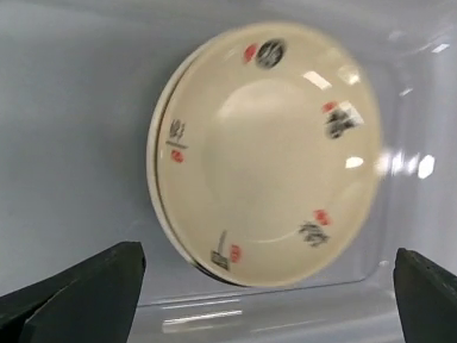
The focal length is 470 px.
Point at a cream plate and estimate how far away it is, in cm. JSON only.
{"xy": [269, 137], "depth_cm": 27.4}
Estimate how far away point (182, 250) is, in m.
0.252
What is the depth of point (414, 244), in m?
0.411
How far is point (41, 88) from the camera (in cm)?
24.6
